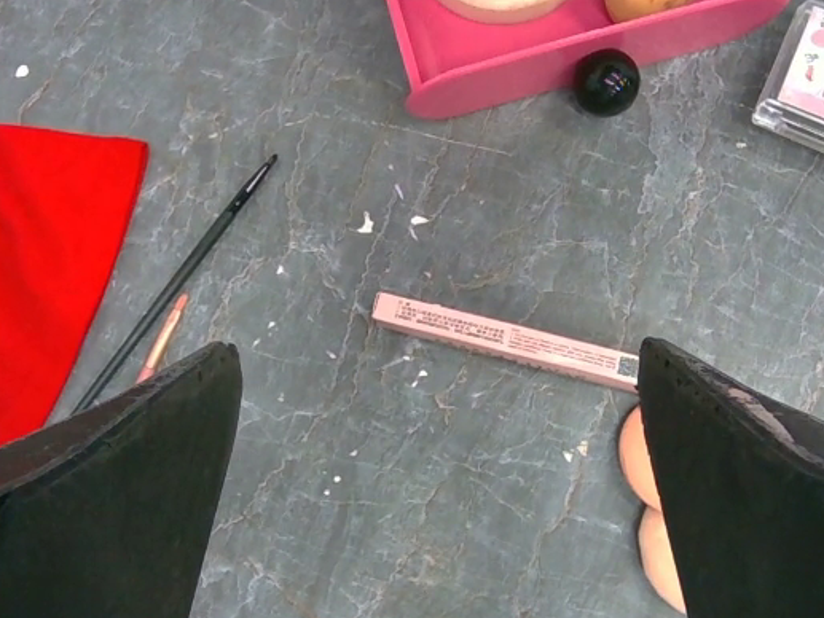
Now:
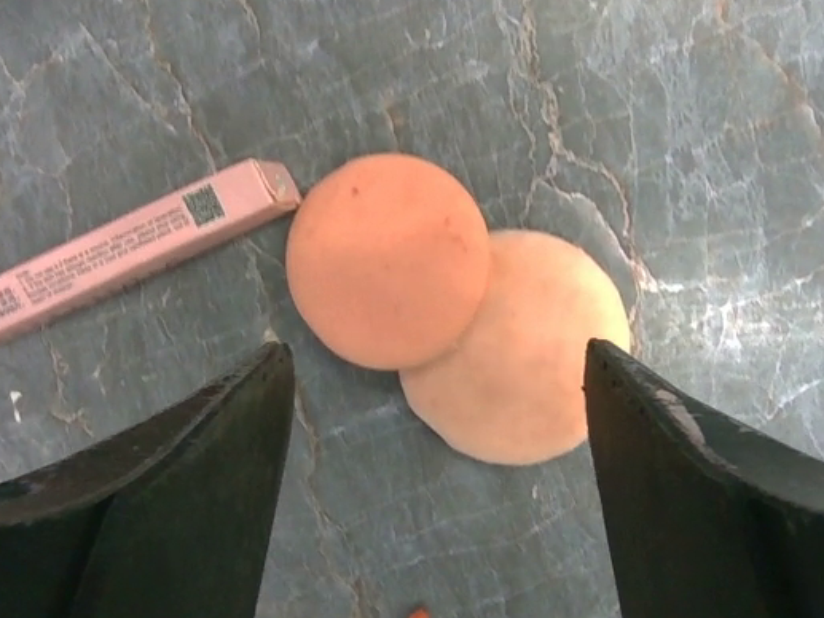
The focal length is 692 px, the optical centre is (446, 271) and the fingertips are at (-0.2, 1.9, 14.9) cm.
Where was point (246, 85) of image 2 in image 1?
[664, 323]
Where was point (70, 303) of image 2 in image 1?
[513, 356]
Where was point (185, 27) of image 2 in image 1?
[655, 278]
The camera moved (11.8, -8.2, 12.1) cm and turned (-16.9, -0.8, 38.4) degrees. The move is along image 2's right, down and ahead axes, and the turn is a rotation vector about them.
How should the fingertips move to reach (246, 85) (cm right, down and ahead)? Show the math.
In image 1: (664, 323)
Lens distortion: small
Without the rotation = (664, 323) rotated by (16.9, 0.8, -38.4) degrees = (601, -29)
Shift in x = 601 − 246 = 355 px
Pixels from centre = 601 − 446 = 155 px
Depth = (focal length × move right − pixels from centre × move ahead) ÷ shift = (692 × 11.8 − 155 × 12.1) ÷ 355 = (8165.6 − 1875.5) ÷ 355 = 6290.1 ÷ 355 = 17.7 cm
Right of the camera = (x − centre x) × depth ÷ focal length = (246 − 446) × 17.7 ÷ 692 = -5.1 cm
Down from the camera = (y − centre y) × depth ÷ focal length = (85 − 271) × 17.7 ÷ 692 = -4.8 cm
From the fingertips = (right, down, depth) − fingertips = (-5.1, -4.8, 17.7) − (-0.2, 1.9, 14.9) = (-4.9, -6.7, 2.8) cm
Would the fingertips close on that exact spot? no
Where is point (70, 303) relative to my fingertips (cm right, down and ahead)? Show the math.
In image 1: (513, 356)
Lens distortion: small
Without the rotation = (513, 356) rotated by (16.9, 0.8, -38.4) degrees = (495, 101)
Shift in x = 495 − 70 = 425 px
Pixels from centre = 495 − 446 = 49 px
Depth = (focal length × move right − pixels from centre × move ahead) ÷ shift = (692 × 11.8 − 49 × 12.1) ÷ 425 = (8165.6 − 592.9) ÷ 425 = 7572.7 ÷ 425 = 17.8 cm
Right of the camera = (x − centre x) × depth ÷ focal length = (70 − 446) × 17.8 ÷ 692 = -9.7 cm
Down from the camera = (y − centre y) × depth ÷ focal length = (303 − 271) × 17.8 ÷ 692 = 0.8 cm
From the fingertips = (right, down, depth) − fingertips = (-9.7, 0.8, 17.8) − (-0.2, 1.9, 14.9) = (-9.5, -1.1, 2.9) cm
Would the fingertips close on that exact spot? no
